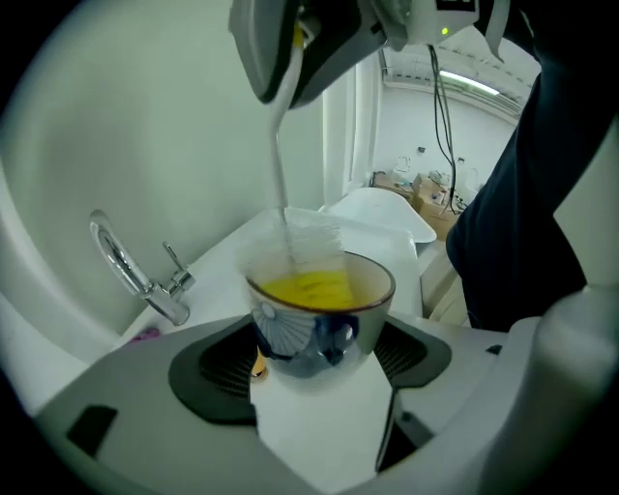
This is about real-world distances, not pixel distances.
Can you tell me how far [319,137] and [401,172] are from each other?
2904 millimetres

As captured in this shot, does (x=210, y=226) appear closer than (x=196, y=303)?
No

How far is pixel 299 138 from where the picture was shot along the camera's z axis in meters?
0.777

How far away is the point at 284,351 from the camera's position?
0.255ft

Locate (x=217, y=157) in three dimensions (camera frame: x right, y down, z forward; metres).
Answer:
(-0.314, -0.296, 0.393)

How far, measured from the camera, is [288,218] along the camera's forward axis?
21.84 inches

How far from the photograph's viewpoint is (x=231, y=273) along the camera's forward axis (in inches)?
13.43

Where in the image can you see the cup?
(324,300)

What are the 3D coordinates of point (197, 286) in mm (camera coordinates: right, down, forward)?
(-266, 96, 285)

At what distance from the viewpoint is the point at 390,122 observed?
2339 millimetres

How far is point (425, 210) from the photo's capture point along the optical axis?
61.73 inches

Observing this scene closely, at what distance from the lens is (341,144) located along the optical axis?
104.6 cm

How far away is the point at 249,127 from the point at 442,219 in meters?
2.241

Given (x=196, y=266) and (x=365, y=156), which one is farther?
(x=365, y=156)

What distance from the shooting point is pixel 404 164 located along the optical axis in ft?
9.066

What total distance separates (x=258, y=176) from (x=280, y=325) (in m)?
0.659

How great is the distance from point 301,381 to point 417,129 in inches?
158.20

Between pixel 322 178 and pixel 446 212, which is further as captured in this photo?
pixel 446 212
